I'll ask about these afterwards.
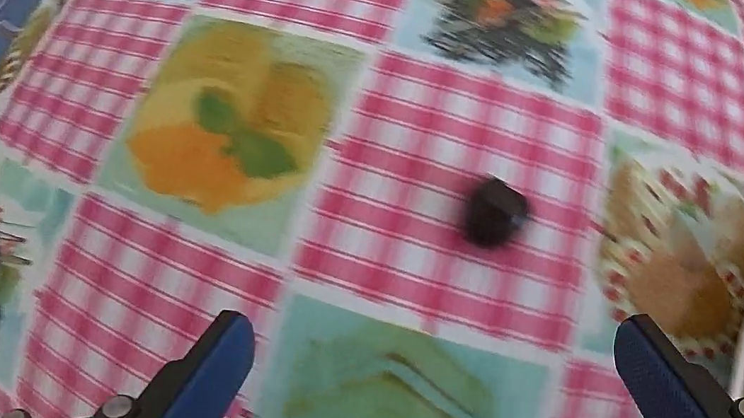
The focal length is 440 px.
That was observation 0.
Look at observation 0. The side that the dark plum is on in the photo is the right.
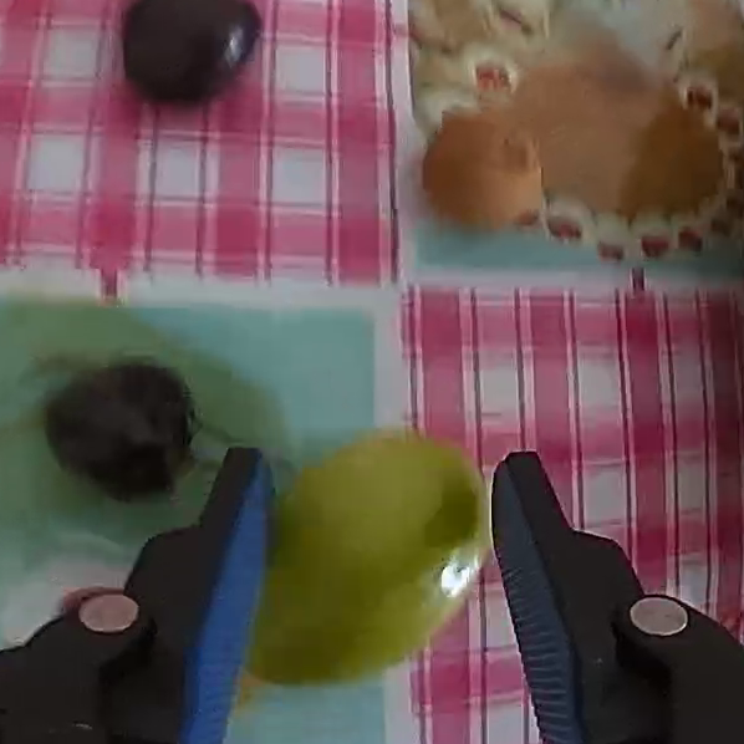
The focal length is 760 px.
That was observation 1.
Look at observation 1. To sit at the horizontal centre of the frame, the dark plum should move right.
